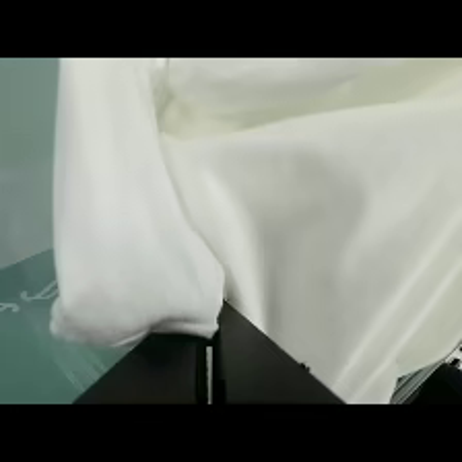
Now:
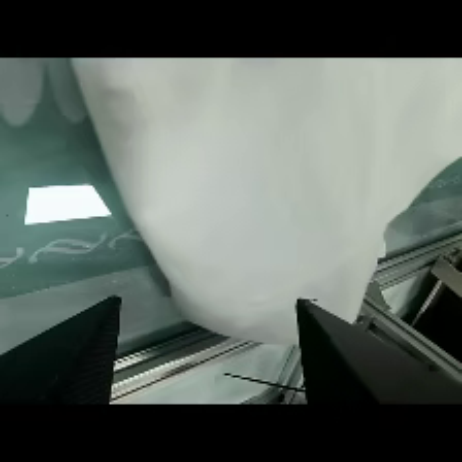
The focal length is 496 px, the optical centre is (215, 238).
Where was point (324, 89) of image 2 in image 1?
out of view
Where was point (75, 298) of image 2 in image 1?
out of view
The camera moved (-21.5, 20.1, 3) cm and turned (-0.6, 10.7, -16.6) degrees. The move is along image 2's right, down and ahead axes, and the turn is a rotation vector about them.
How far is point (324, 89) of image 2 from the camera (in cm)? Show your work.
In image 1: out of view, so can't triangulate
Estimated depth ≈ 25.5 cm
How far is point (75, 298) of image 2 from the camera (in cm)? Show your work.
In image 1: out of view, so can't triangulate
Estimated depth ≈ 21.7 cm
